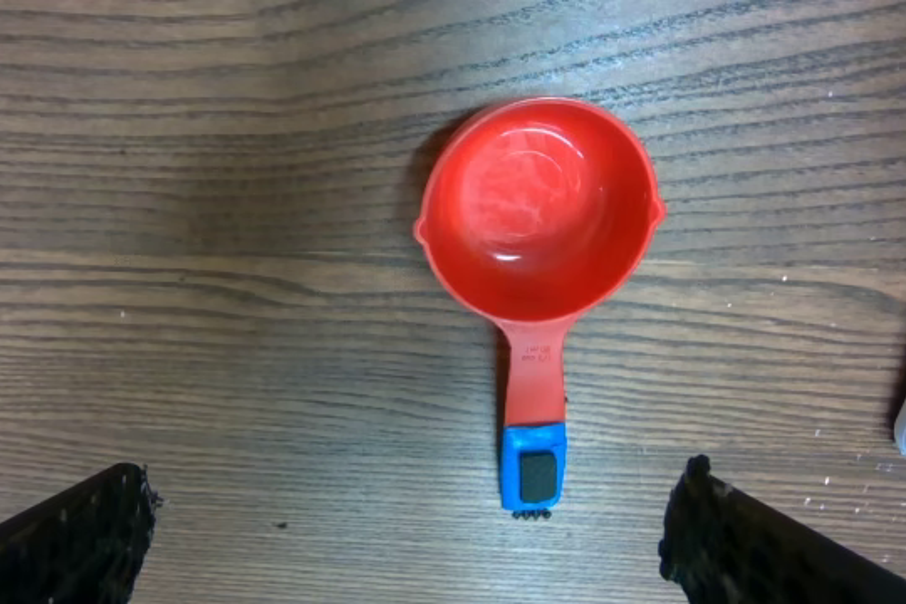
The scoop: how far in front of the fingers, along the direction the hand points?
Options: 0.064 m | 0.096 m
0.096 m
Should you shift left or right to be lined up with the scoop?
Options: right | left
right
